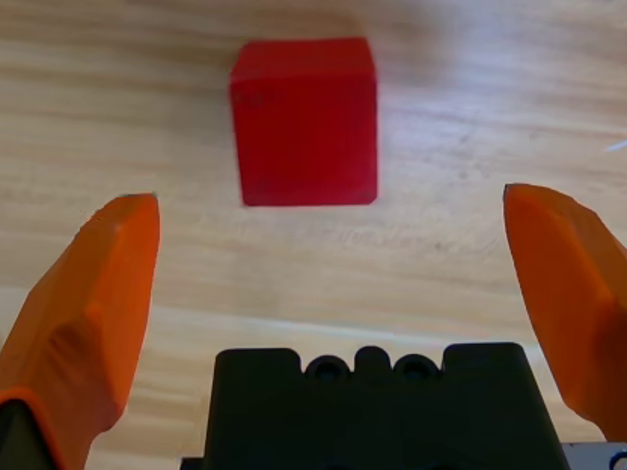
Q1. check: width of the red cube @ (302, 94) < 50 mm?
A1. Yes

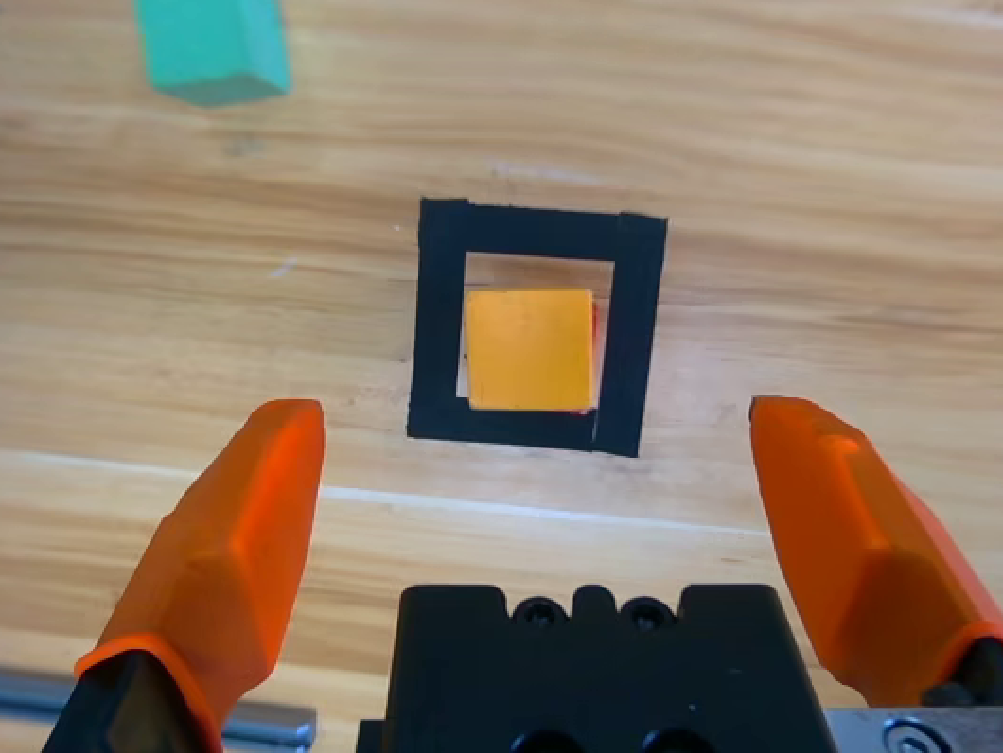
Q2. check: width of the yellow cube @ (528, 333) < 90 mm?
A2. Yes

